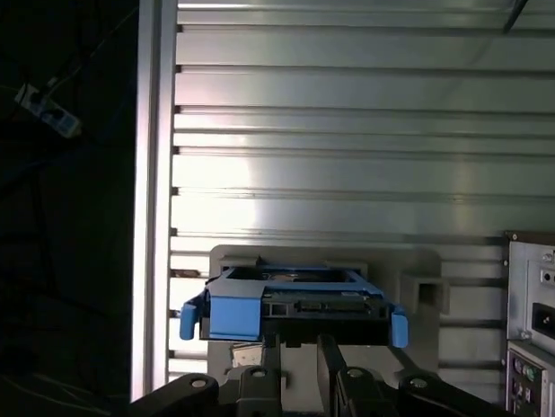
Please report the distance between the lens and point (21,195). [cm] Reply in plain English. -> Measured from the camera, point (21,195) is 115.0 cm away.
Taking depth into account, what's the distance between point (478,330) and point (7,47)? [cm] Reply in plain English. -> The distance of point (478,330) from point (7,47) is about 151.0 cm.
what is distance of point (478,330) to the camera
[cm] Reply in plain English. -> Seen from the camera, point (478,330) lies at a depth of 33.5 cm.
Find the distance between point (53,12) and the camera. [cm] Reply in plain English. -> From where the picture was taken, point (53,12) is about 116.3 cm away.
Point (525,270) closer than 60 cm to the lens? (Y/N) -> Y.
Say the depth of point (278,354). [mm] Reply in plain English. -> From the viewpoint of this photo, point (278,354) is 127 mm away.
